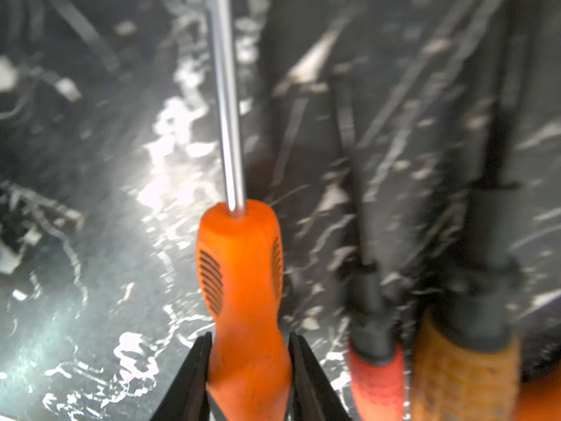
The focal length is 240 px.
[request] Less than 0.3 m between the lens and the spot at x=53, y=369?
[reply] yes
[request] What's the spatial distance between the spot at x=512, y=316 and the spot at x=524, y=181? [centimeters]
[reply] 5.0 cm
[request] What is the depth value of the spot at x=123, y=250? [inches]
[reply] 3.2 in
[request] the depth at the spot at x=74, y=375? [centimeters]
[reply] 13.6 cm
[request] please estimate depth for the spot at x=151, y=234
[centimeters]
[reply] 7.8 cm
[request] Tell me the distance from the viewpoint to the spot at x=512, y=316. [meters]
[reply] 0.090 m
